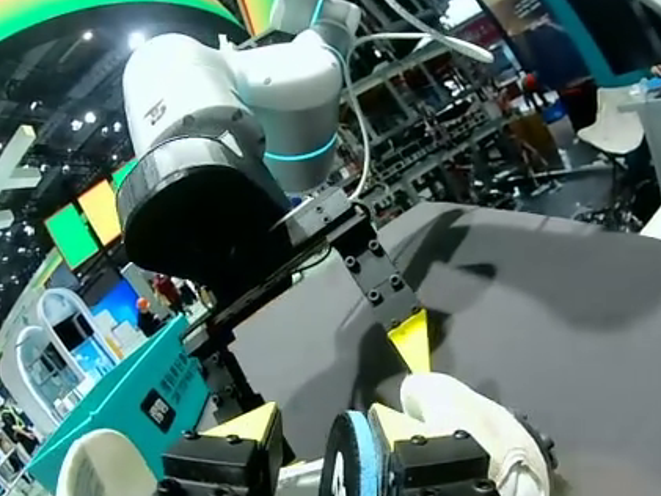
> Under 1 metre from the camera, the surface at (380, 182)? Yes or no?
no
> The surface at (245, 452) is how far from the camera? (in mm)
69 millimetres
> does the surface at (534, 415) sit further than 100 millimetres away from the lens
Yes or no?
yes
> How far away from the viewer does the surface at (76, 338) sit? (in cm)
442.3 centimetres
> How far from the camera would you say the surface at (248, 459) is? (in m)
0.067 metres
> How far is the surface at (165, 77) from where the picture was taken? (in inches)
8.4 inches
